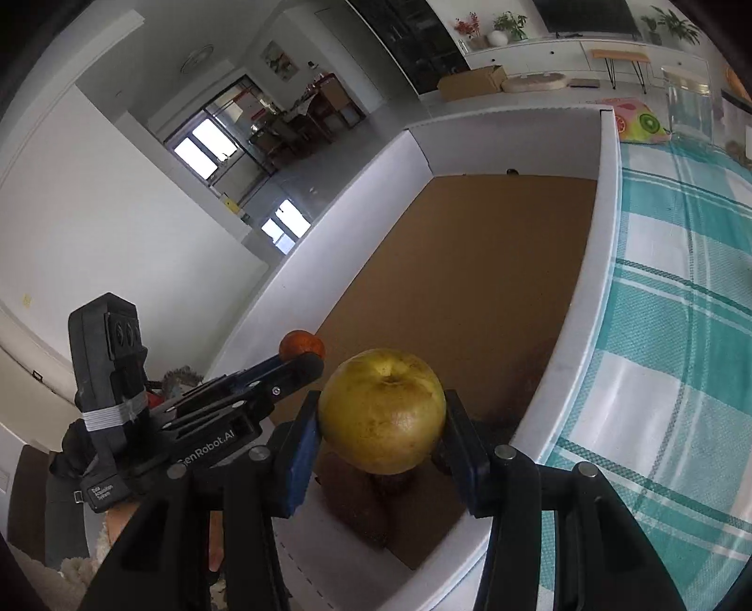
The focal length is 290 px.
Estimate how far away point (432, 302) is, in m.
0.28
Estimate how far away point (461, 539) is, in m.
0.09
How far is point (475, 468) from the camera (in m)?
0.07
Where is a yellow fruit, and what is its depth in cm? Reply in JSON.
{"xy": [382, 406], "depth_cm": 9.2}
